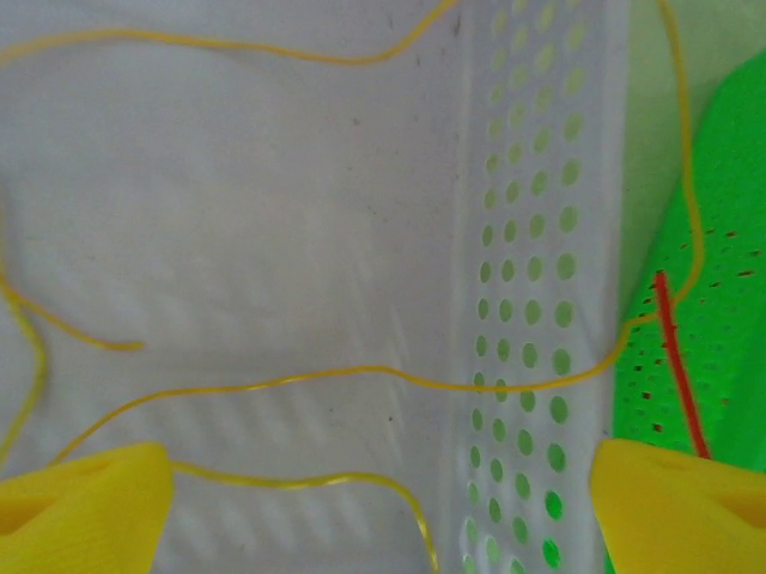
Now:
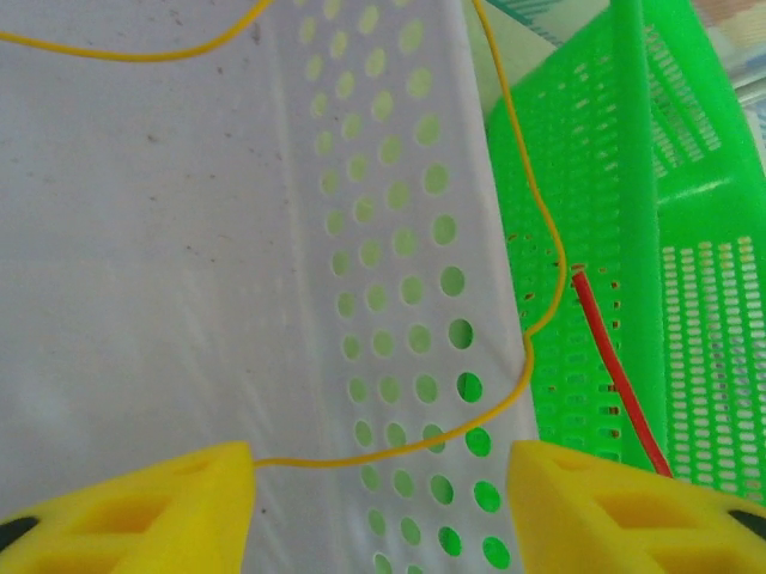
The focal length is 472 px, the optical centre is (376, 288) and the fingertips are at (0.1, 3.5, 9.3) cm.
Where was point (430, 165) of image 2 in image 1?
[568, 159]
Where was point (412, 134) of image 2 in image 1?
[560, 129]
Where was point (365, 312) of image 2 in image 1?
[498, 281]
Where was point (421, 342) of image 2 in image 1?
[533, 315]
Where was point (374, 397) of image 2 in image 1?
[491, 354]
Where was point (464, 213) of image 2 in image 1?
[586, 206]
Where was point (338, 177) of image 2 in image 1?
[498, 160]
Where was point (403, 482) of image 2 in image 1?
[499, 429]
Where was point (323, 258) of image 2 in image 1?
[477, 229]
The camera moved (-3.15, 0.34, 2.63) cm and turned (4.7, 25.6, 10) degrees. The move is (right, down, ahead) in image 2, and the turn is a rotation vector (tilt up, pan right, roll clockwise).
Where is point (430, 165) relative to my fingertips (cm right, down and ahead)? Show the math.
Same point in image 1: (568, 159)
Lens distortion: small
Corrected for the turn = (568, 159) rotated by (-4.7, -25.6, -10) degrees = (327, 196)
Shift in x = 327 - 430 = -103 px
Pixels from centre = 327 - 376 = -49 px
Depth = (focal length * move right - pixels from centre * move ahead) / shift = (472 * (-3.15) - (-49) * 2.63) / (-103) = (-1486.8 - (-128.87)) / (-103) = -1357.93 / (-103) = 13.2 cm
Right of the camera = (x - centre x) * depth / focal length = (430 - 376) * 13.2 / 472 = 1.5 cm
Down from the camera = (y - centre y) * depth / focal length = (165 - 288) * 13.2 / 472 = -3.4 cm
Offset = (right, down, depth) - fingertips = (1.5, -3.4, 13.2) - (0.1, 3.5, 9.3) = (1.4, -6.9, 3.9) cm
Between the fingers? no
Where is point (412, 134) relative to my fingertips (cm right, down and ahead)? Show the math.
Same point in image 1: (560, 129)
Lens distortion: small
Corrected for the turn = (560, 129) rotated by (-4.7, -25.6, -10) degrees = (315, 169)
Shift in x = 315 - 412 = -97 px
Pixels from centre = 315 - 376 = -61 px
Depth = (focal length * move right - pixels from centre * move ahead) / shift = (472 * (-3.15) - (-61) * 2.63) / (-97) = (-1486.8 - (-160.43)) / (-97) = -1326.37 / (-97) = 13.7 cm
Right of the camera = (x - centre x) * depth / focal length = (412 - 376) * 13.7 / 472 = 1.0 cm
Down from the camera = (y - centre y) * depth / focal length = (134 - 288) * 13.7 / 472 = -4.5 cm
Offset = (right, down, depth) - fingertips = (1.0, -4.5, 13.7) - (0.1, 3.5, 9.3) = (0.9, -8.0, 4.4) cm
Between the fingers? no
